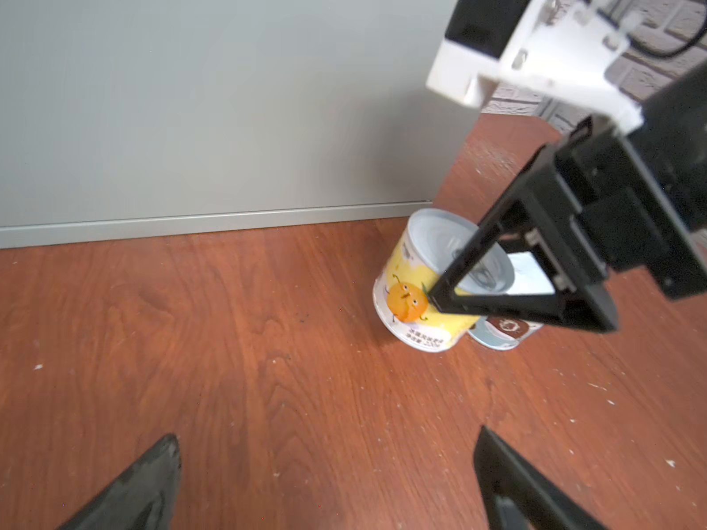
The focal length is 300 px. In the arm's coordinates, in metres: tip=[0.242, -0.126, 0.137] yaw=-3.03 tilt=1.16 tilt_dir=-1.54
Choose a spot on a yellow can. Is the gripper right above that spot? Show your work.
Yellow can: pixel (412, 298)
Going straight down, the gripper lands at: (286, 497)
Error right in the picture ~ 0.064 m
Error up in the picture ~ 0.090 m
Picture right, in the arm's axes = (cos(yaw), sin(yaw)) = (cos(-3.03), sin(-3.03)) = (-0.994, -0.111)
Picture up, in the arm's axes = (-sin(yaw), cos(yaw)) = (0.111, -0.994)
Move = error right * picture right + error up * picture up = 0.064 * (-0.994, -0.111) + 0.090 * (0.111, -0.994) = (-0.054, -0.097) m
New position = tip + move = (0.242, -0.126) + (-0.054, -0.097) = (0.188, -0.223) m
Length of the move = sqrt((-0.054)**2 + (-0.097)**2) = 0.111 m
Lined up (within 0.02 m)? 0.111 >= 0.02, so no
